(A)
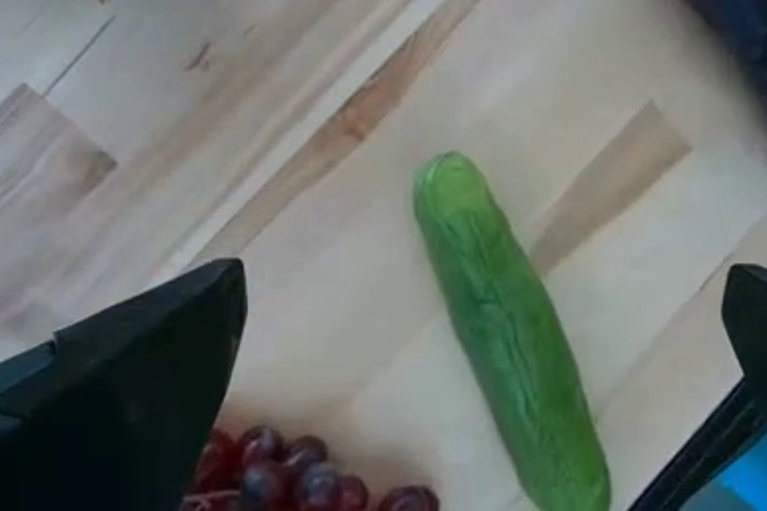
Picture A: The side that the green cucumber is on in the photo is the right.
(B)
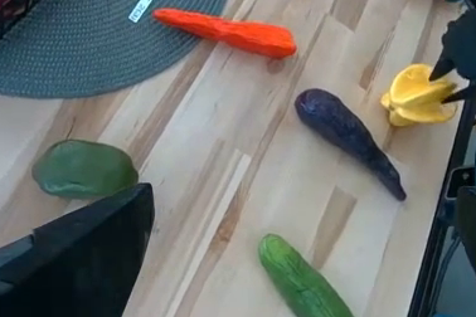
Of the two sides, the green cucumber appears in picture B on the right.
